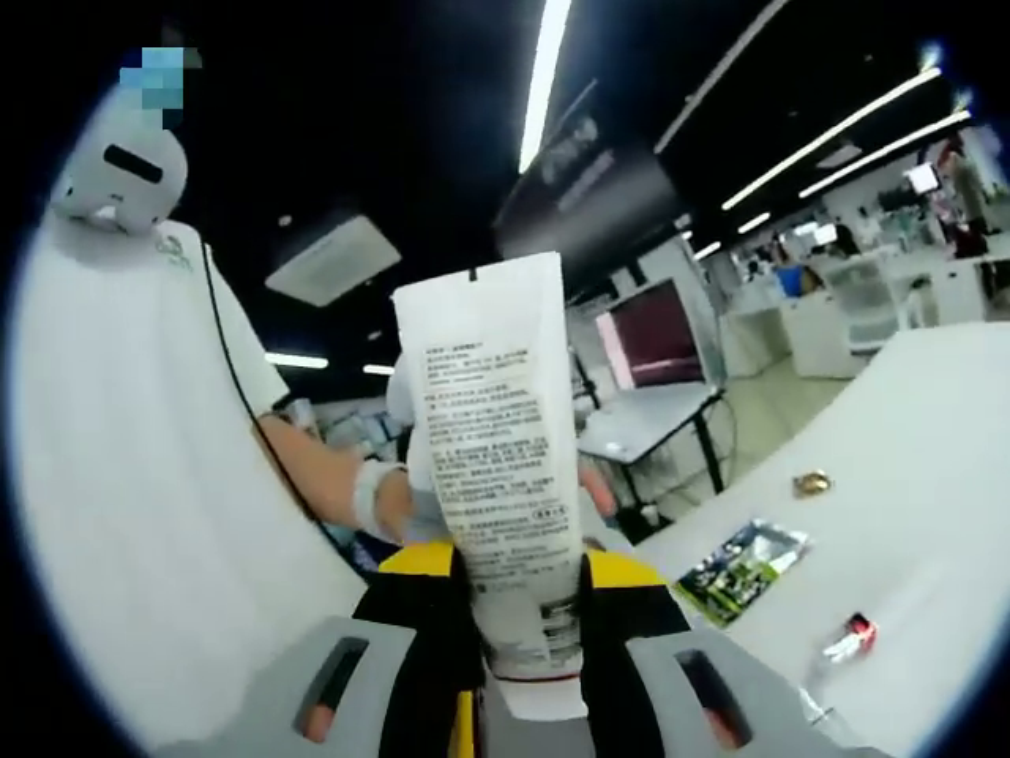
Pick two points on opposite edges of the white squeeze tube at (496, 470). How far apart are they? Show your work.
Physical span: about 4.0 cm
Edge pixels: (430, 476), (576, 463)
Span in the image = sqrt((576 - 430)^2 + (476 - 463)^2) = 147 px
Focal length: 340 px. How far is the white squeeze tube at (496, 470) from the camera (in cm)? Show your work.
Depth = focal length * physical span / span in the image = 340 * 4.0 / 147 = 9.3 cm
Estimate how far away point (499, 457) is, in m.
0.087
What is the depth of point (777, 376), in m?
2.692
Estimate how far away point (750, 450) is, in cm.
184.5
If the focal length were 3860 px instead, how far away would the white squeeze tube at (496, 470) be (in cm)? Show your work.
Depth = focal length * physical span / span in the image = 3860 * 4.0 / 147 = 105.0 cm
